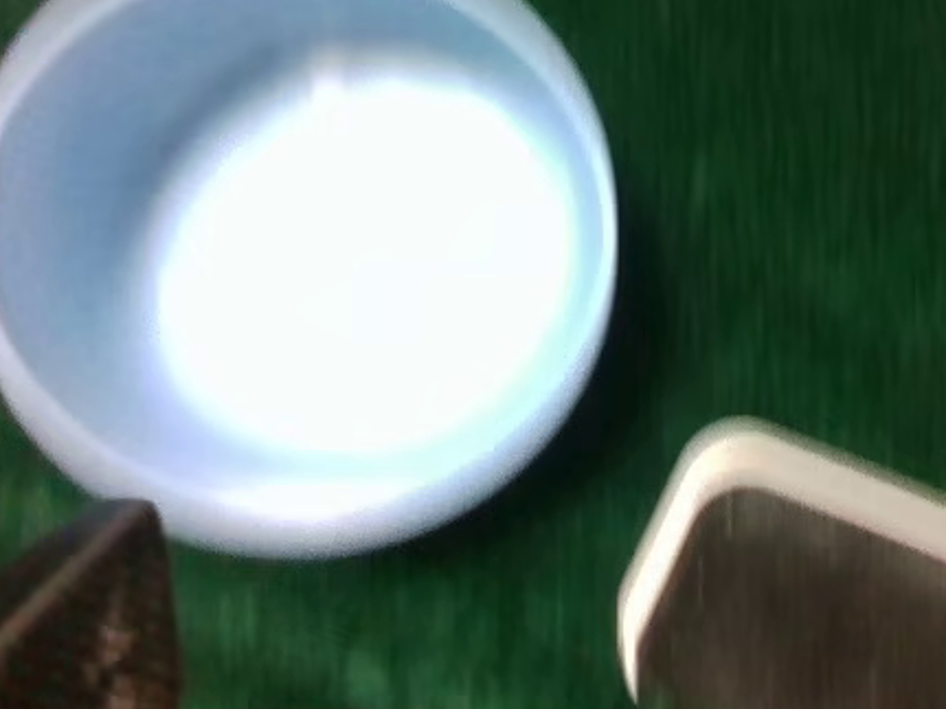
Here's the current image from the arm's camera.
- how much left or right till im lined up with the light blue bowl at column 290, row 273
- Just about 7.8 centimeters to the left.
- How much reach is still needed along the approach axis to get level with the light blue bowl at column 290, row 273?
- 16.9 centimeters ahead.
